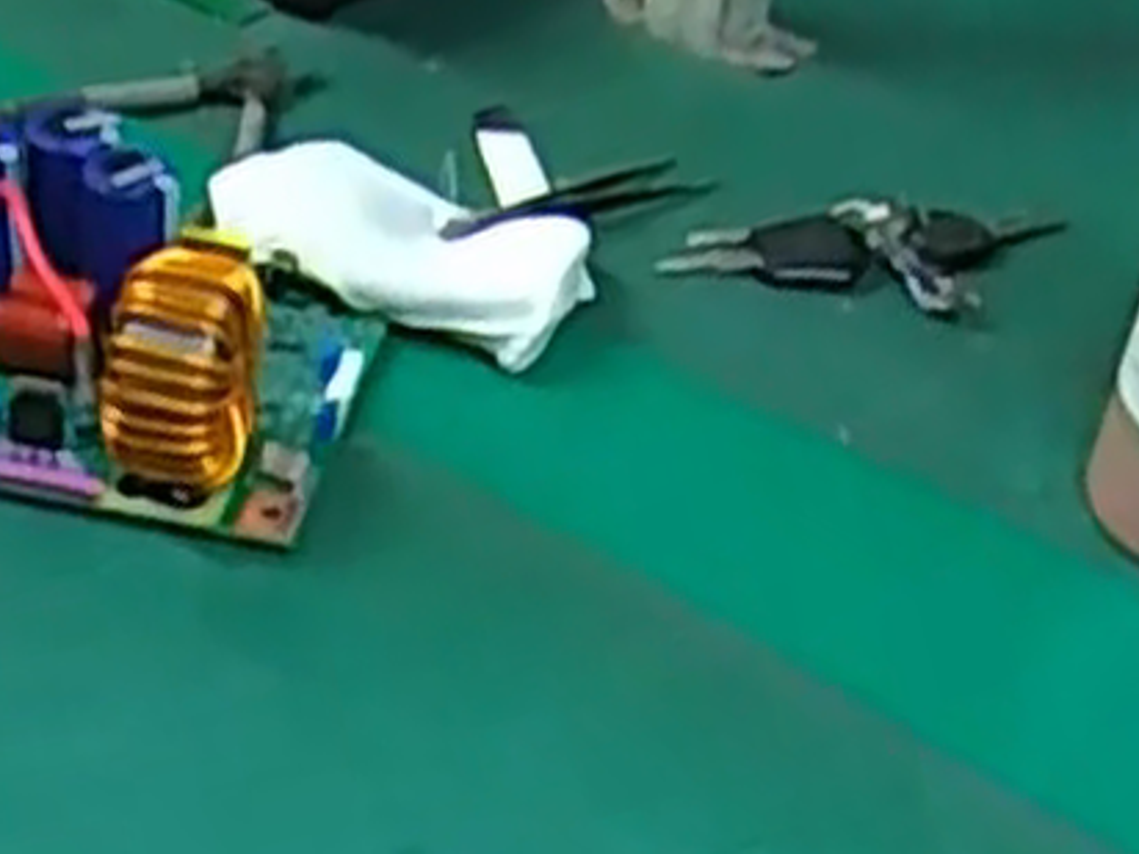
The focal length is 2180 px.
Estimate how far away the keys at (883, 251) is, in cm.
80.5
